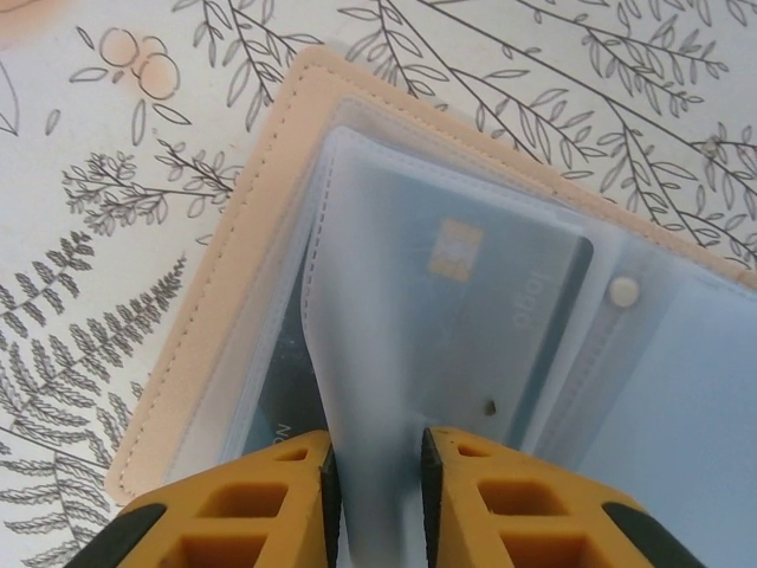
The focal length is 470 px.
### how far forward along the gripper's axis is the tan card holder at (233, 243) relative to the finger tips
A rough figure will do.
27 mm

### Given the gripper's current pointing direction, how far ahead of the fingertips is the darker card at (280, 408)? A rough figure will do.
13 mm

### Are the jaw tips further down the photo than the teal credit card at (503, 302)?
yep

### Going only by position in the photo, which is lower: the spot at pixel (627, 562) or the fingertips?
the spot at pixel (627, 562)

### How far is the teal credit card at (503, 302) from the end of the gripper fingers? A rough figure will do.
40 mm

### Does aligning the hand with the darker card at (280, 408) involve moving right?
nope

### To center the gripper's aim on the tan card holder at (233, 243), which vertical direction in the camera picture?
up

